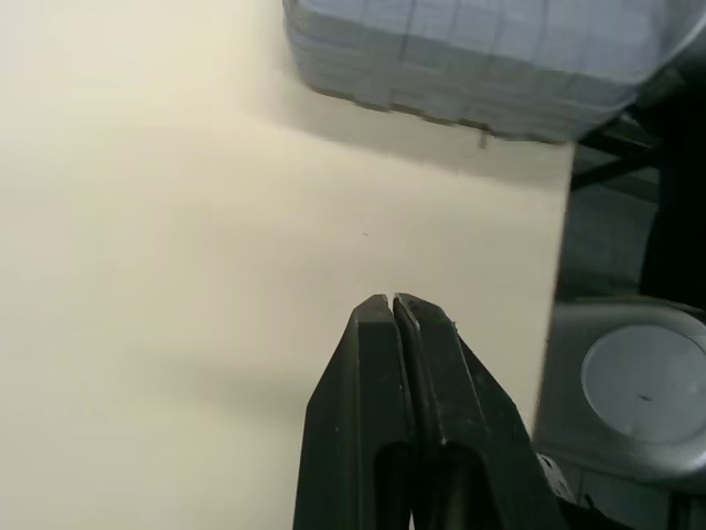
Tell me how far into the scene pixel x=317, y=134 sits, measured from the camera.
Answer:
6.0 inches.
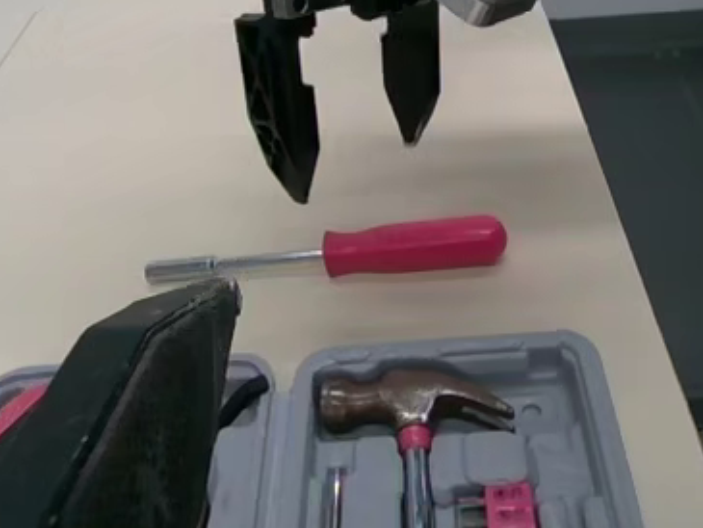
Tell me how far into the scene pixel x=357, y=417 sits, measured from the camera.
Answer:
11.3 inches.
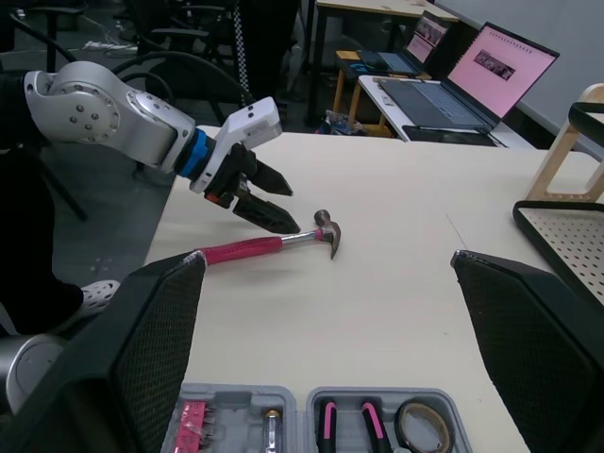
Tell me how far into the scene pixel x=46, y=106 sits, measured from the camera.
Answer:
12.0 inches.
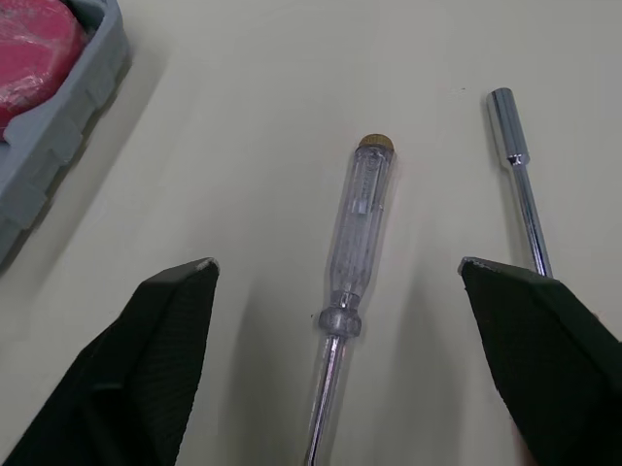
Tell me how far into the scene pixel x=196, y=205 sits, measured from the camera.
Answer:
5.1 inches.
